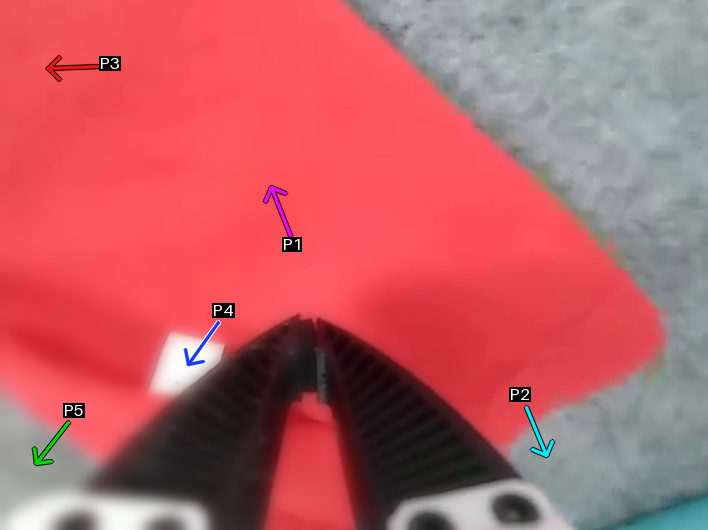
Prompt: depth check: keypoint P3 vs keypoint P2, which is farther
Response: keypoint P2

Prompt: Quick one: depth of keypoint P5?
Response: 181 millimeters

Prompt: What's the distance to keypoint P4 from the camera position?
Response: 162 millimeters

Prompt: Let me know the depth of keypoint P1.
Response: 139 millimeters

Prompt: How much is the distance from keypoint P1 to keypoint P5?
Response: 126 millimeters

